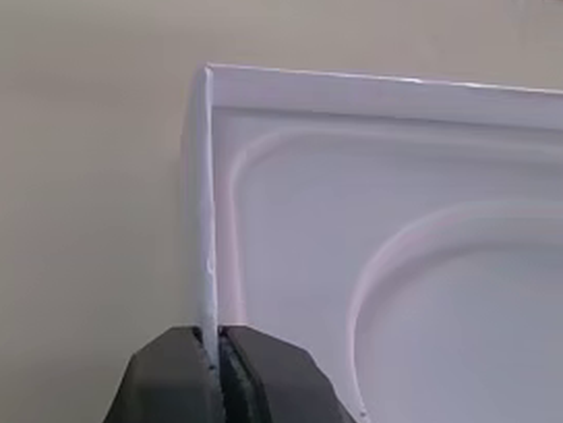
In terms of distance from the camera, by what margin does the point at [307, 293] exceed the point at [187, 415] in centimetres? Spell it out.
Four centimetres.
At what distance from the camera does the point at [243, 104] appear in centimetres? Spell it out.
Twelve centimetres.
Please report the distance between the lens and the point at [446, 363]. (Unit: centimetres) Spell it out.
Twelve centimetres.
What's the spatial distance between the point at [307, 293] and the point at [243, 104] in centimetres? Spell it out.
Three centimetres.
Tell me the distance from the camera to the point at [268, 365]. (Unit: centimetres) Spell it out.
Eight centimetres.
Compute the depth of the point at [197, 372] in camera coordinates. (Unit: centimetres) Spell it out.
Eight centimetres.
